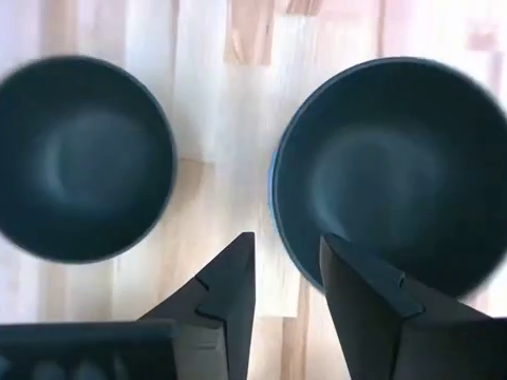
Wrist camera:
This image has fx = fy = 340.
Query: Where's the black bowl at 73,175 relative to the claw, left or right? Tell me briefly.
Result: My answer: left.
Query: How far in front of the end effector tip, along its axis, is the black bowl at 73,175? Tell me briefly.
Result: That'd be 185 mm.
